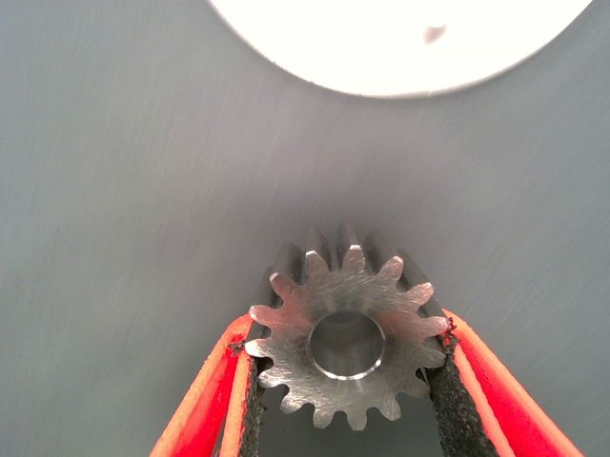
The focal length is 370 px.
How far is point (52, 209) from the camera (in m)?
0.124
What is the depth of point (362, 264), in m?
0.070
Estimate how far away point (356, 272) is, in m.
0.071
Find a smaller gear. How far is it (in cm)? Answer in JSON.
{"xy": [347, 338], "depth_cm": 8.2}
